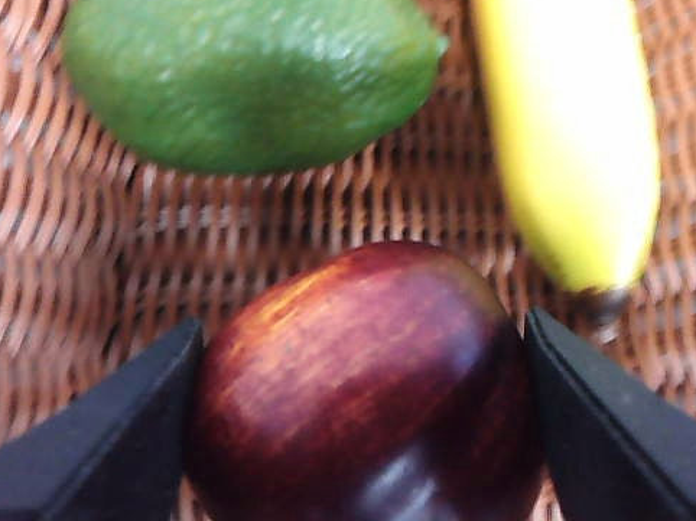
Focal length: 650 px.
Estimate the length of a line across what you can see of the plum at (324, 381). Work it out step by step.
Actual size ≈ 5.3 cm
Opposite edges: (198, 381), (529, 381)
Size in the image = 529 - 198 = 331 px
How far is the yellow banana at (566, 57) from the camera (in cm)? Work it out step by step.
Actual size ≈ 4.0 cm
Opposite edges: (482, 71), (642, 46)
Size in the image = √((642 - 482)² + (71 - 46)²) = 162 px
Depth = focal length × actual size / size in the image = 650 × 4.0 / 162 = 16.0 cm
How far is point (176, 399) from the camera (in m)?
0.105
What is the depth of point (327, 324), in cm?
9.9
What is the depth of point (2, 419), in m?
0.128
